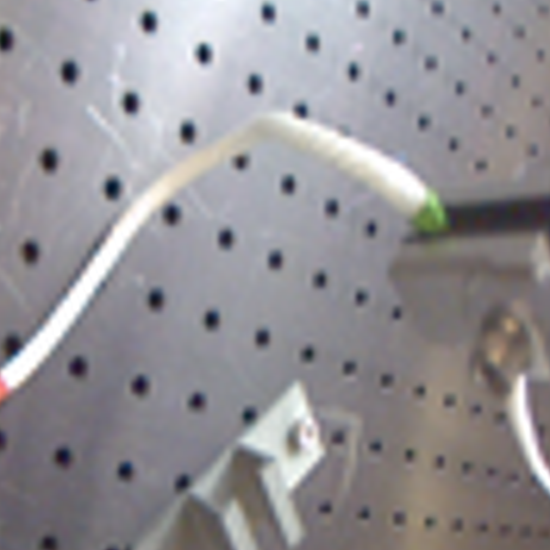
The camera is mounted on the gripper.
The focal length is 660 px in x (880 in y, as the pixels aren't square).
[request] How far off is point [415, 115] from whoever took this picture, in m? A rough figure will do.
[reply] Estimated at 0.32 meters.
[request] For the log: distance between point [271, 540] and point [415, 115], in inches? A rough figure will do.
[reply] Somewhere around 7 inches.
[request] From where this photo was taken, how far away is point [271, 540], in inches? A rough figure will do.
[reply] Roughly 11 inches from the viewpoint.
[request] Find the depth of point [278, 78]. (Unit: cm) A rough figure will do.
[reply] The depth is 27 centimeters.
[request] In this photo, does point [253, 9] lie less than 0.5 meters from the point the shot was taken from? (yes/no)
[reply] yes
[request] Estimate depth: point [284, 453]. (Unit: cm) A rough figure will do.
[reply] About 28 centimeters.
